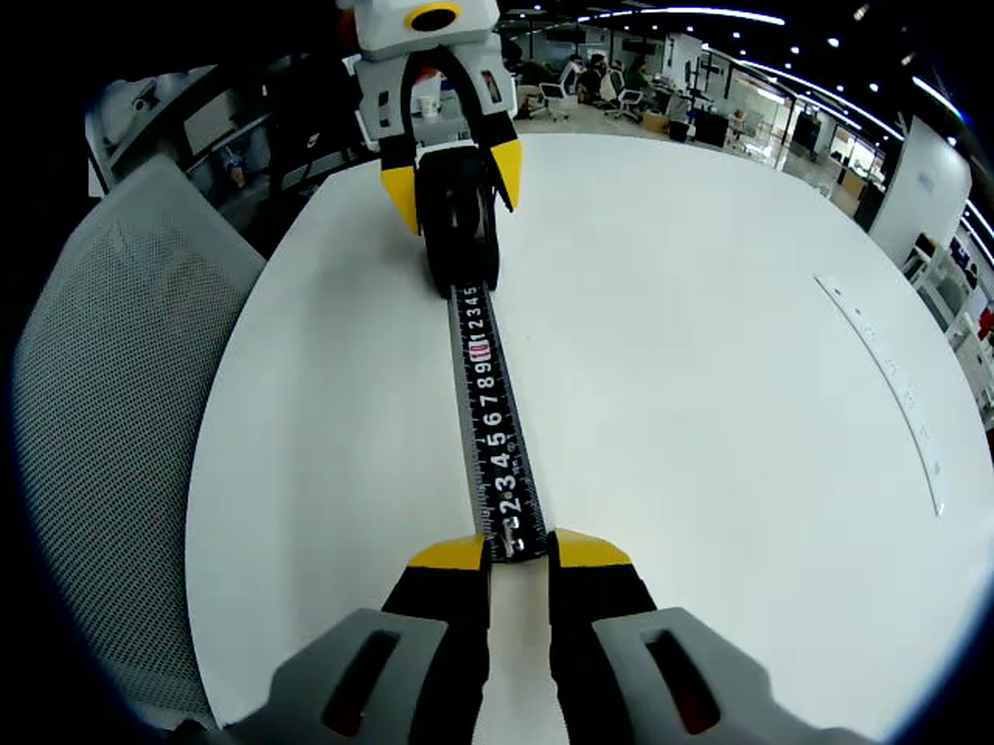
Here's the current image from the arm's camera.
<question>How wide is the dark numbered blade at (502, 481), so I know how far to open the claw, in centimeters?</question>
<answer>2.4 cm</answer>
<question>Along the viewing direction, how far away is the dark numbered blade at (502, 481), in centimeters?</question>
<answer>12.8 cm</answer>
